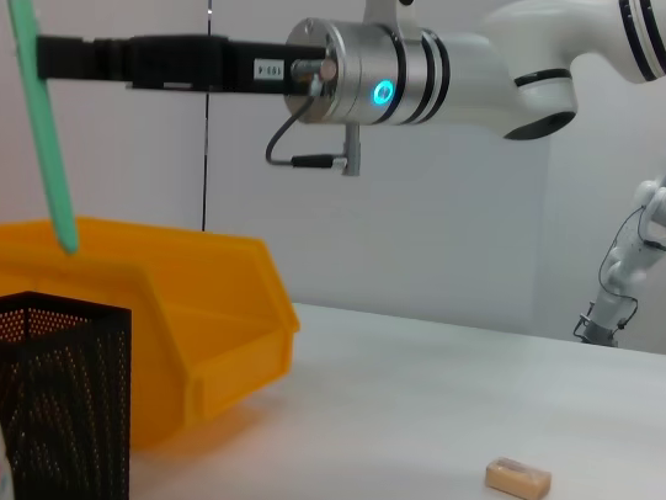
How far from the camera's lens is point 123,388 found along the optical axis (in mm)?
364

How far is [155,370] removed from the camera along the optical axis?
433 mm

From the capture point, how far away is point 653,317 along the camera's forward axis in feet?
7.819

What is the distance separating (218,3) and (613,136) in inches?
71.62

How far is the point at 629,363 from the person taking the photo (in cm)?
71.8

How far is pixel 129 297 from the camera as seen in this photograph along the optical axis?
434mm

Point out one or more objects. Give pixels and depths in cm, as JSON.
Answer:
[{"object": "holder", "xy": [42, 414], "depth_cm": 32.1}, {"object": "yellow trash bin", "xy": [202, 315], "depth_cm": 56.2}]

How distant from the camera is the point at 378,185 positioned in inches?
33.46

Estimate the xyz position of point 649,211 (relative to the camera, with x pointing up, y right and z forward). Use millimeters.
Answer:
(94, 768, 1850)

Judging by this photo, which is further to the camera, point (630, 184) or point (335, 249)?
point (630, 184)

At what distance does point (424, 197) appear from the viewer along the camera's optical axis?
0.839 m

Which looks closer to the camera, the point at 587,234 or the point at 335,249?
the point at 335,249

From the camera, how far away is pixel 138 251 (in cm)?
57.9

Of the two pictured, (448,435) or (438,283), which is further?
(438,283)

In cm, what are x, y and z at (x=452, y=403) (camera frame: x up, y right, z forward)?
(-11.9, 9.2, 58.0)

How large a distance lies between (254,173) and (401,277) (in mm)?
213

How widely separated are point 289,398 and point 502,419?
158 mm

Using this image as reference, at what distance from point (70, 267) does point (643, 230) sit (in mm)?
1664
